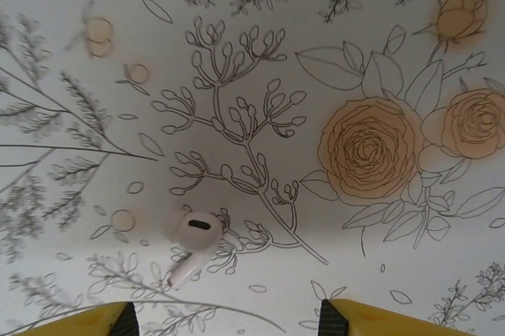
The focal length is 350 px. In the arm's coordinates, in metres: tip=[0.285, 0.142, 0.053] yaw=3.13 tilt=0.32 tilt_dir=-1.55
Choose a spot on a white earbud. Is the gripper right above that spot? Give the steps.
White earbud: pixel (198, 230)
Where the gripper would land: (228, 265)
Offset right in the image ~ -0.011 m
Offset up in the image ~ 0.016 m
Image right, in the arm's axes = (cos(yaw), sin(yaw)) = (cos(3.13), sin(3.13)) = (-1.000, 0.012)
Image up, in the arm's axes = (-sin(yaw), cos(yaw)) = (-0.012, -1.000)
Move = offset right * image right + offset up * image up = -0.011 * (-1.000, 0.012) + 0.016 * (-0.012, -1.000) = (0.011, -0.016) m
New position = tip + move = (0.285, 0.142) + (0.011, -0.016) = (0.296, 0.126) m
Length of the move = sqrt(0.011**2 + (-0.016)**2) = 0.019 m
Lined up (within 0.02 m)? 0.019 < 0.02, so yes
